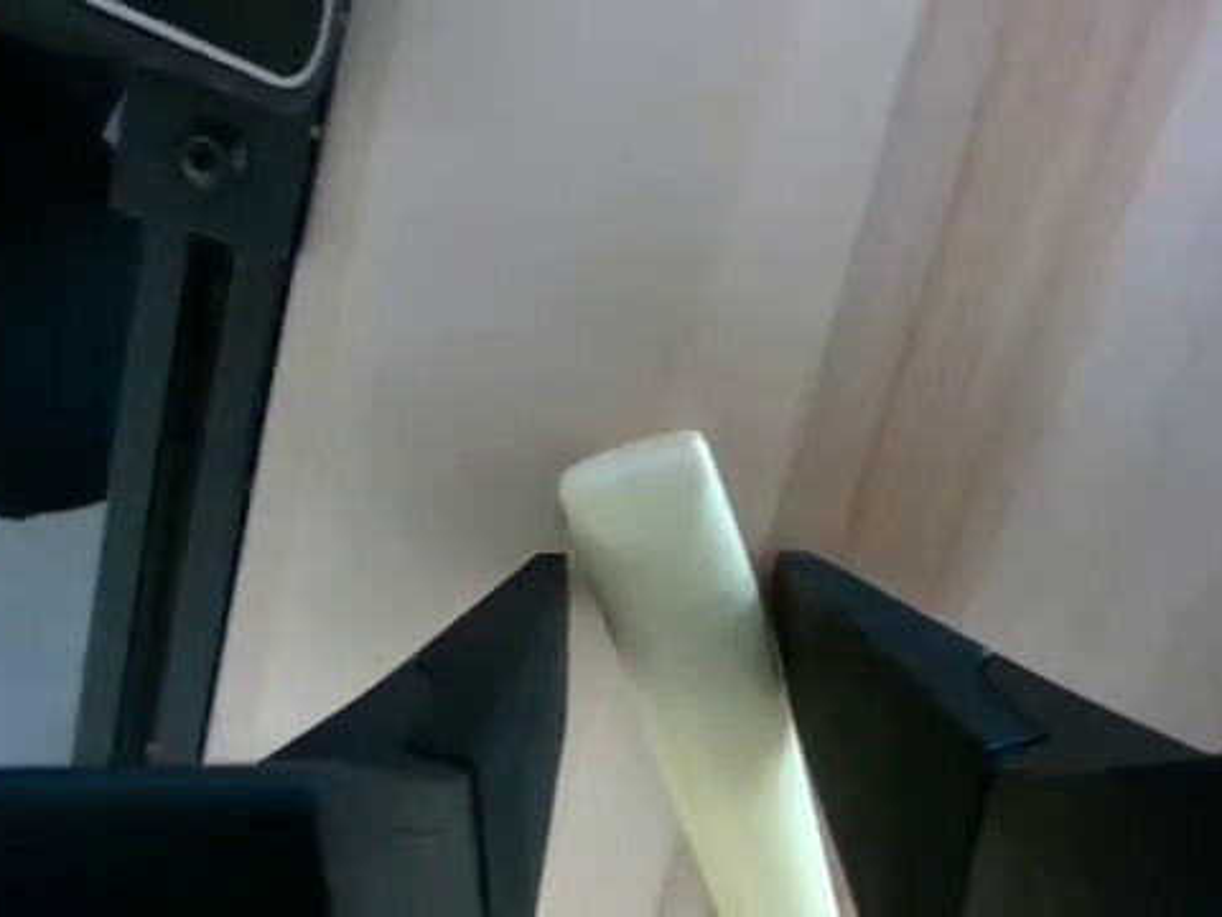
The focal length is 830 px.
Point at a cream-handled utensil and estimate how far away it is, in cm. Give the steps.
Location: (668, 574)
Edge pixels: (638, 712), (777, 663)
Apparent span = √((777 - 638)² + (712 - 663)²) = 147 px
Actual span ≈ 1.8 cm
Depth = focal length · actual span / apparent span = 830 · 1.8 / 147 = 10.2 cm
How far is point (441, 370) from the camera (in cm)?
10.0
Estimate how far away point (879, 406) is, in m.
0.096
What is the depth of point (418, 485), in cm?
10.3
